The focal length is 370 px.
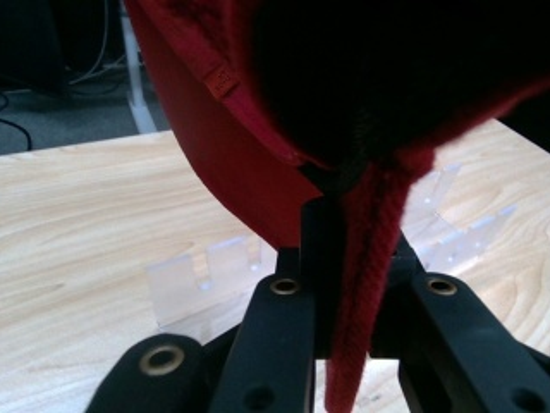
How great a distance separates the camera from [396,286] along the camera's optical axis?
7.8 centimetres

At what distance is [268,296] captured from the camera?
0.072 meters

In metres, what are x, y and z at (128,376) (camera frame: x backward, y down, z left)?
(-0.056, 0.025, 0.021)

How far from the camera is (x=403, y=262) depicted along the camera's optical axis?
0.077 metres

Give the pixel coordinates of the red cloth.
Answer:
(224,155)

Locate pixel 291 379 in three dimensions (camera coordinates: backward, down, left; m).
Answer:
(-0.052, 0.024, -0.002)

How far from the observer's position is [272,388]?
51 mm

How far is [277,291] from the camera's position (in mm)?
74

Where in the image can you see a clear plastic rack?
(207, 269)

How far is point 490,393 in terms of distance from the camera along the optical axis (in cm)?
4.8

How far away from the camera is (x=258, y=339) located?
61 mm

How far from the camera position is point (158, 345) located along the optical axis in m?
0.062
